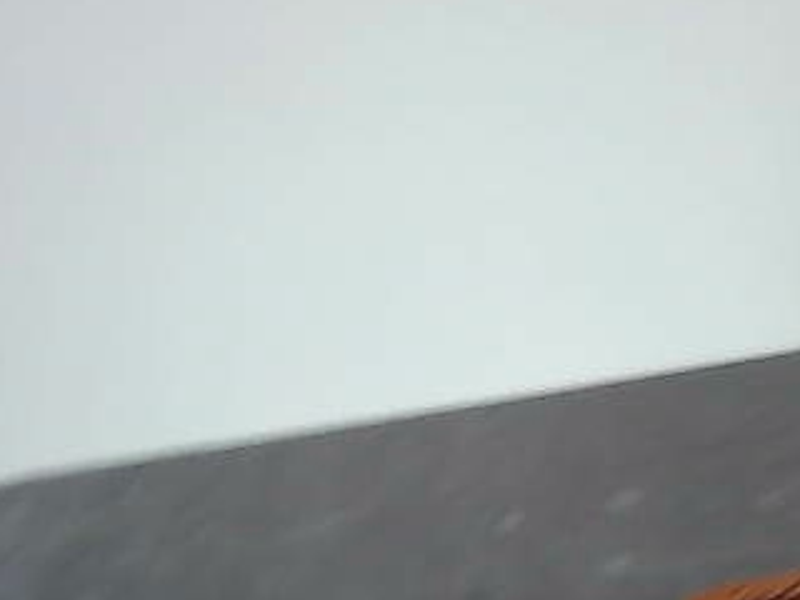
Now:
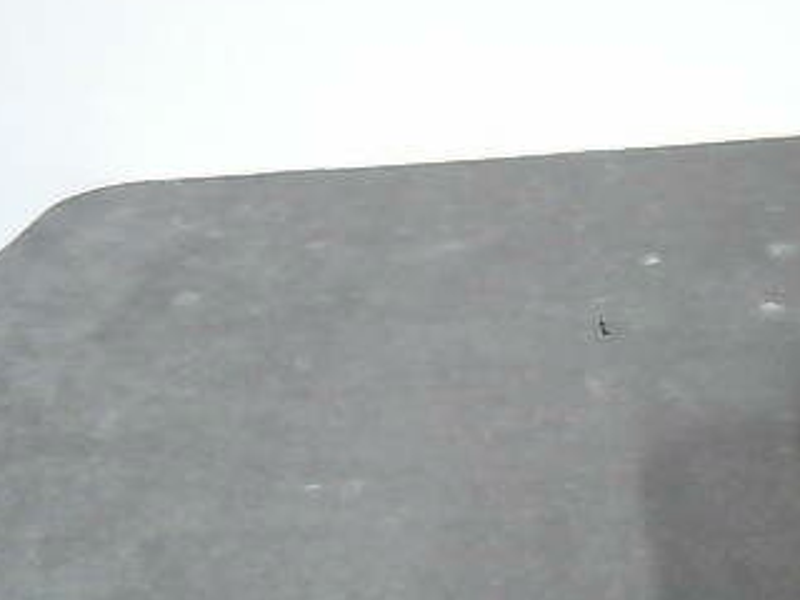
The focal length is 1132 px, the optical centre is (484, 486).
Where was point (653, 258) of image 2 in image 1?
[514, 520]
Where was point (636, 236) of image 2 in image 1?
[495, 497]
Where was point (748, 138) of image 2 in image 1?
[587, 385]
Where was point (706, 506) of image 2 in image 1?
out of view
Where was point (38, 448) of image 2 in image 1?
out of view
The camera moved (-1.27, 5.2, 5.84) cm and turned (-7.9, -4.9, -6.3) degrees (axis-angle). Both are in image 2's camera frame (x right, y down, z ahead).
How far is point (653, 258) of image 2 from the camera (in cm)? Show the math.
Match in image 1: (514, 520)
Lens distortion: small
Without the rotation = (514, 520) rotated by (7.9, 4.9, 6.3) degrees = (616, 372)
Shift in y = 372 − 258 = 114 px
Pixels from centre = 372 − 486 = -114 px
Depth = (focal length × move down − pixels from centre × move ahead) ÷ shift = (1132 × 5.2 − (-114) × 5.84) ÷ 114 = (5886.4 − (-665.76)) ÷ 114 = 6552.16 ÷ 114 = 57.5 cm
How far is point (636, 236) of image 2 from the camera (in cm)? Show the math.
Match in image 1: (495, 497)
Lens distortion: small
Without the rotation = (495, 497) rotated by (7.9, 4.9, 6.3) degrees = (600, 347)
Shift in y = 347 − 236 = 111 px
Pixels from centre = 347 − 486 = -139 px
Depth = (focal length × move down − pixels from centre × move ahead) ÷ shift = (1132 × 5.2 − (-139) × 5.84) ÷ 111 = (5886.4 − (-811.76)) ÷ 111 = 6698.16 ÷ 111 = 60.3 cm
